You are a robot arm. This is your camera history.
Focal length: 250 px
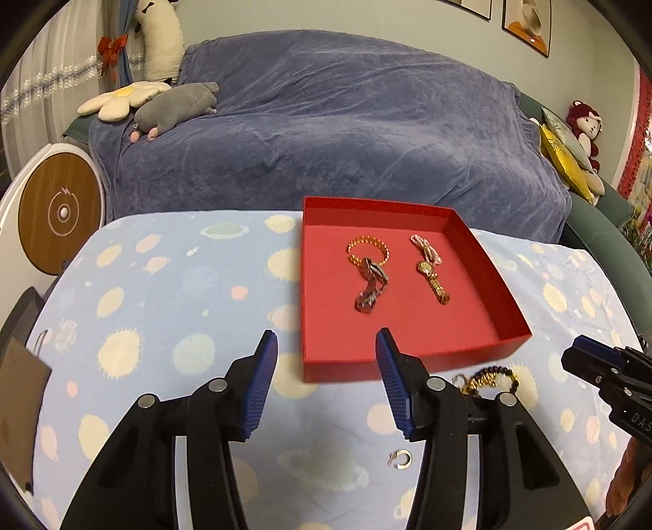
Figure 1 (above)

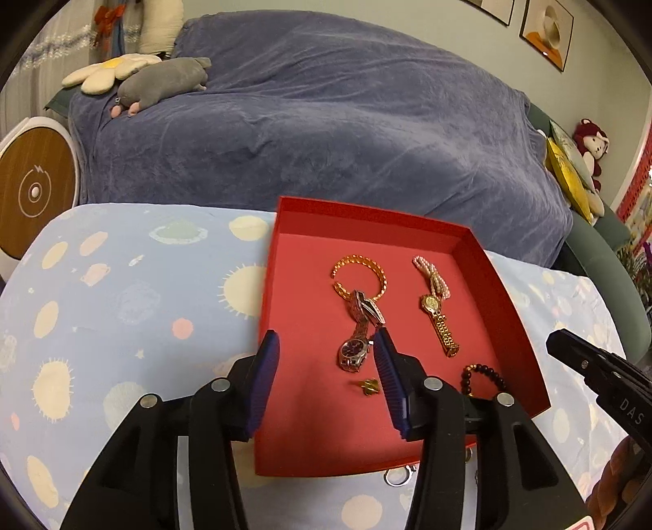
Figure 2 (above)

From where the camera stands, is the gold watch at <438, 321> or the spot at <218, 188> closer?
the gold watch at <438, 321>
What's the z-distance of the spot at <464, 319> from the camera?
9.7 inches
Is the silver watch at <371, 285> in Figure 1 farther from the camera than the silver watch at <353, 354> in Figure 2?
yes
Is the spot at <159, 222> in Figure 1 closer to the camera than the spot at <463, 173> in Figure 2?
yes
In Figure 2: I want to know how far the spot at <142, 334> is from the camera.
6.6 inches
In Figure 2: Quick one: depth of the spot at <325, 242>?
11.2 inches
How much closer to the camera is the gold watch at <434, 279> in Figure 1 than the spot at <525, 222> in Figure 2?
17.8 inches
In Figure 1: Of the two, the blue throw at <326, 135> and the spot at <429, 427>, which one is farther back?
the blue throw at <326, 135>
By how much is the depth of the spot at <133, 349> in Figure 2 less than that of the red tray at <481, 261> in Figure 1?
5.5 inches
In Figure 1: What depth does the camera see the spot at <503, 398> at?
2.4 inches
